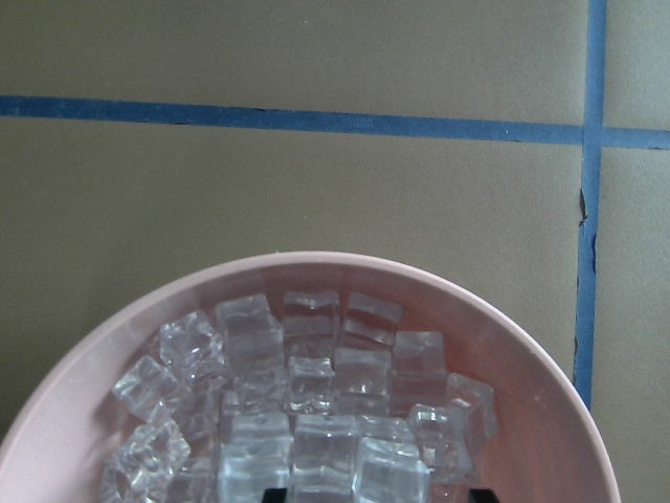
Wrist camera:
<question>Give the 3D distance separating the surface at (383, 208) and the surface at (612, 166). [cm] Round it.</question>
<answer>approx. 12 centimetres</answer>
<question>depth check: the surface at (500, 453) beyond the surface at (612, 166)?</question>
<answer>no</answer>
<question>Quick one: depth of the surface at (438, 109) in cm? Round it.</question>
<answer>approx. 25 centimetres</answer>
<question>What's the camera's distance to the surface at (383, 208) in cm? Round it.</question>
<answer>approx. 25 centimetres</answer>
<question>Estimate the camera's range to the surface at (217, 232). [cm] Round it.</question>
<answer>approx. 24 centimetres</answer>
